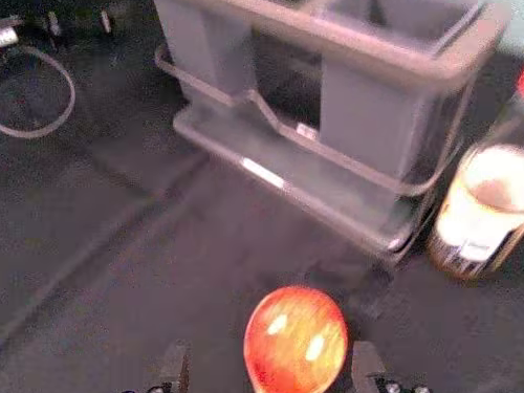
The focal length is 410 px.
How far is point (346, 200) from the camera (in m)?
0.324
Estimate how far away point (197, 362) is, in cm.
27.9
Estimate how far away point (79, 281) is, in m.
0.325
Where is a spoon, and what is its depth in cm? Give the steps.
Pixel: (296, 343)
Edge pixels: (246, 364), (342, 364)
Size in the image = 342 - 246 = 96 px
True size ~ 5.8 cm
Distance = focal length * true size / size in the image = 410 * 5.8 / 96 = 24.8 cm
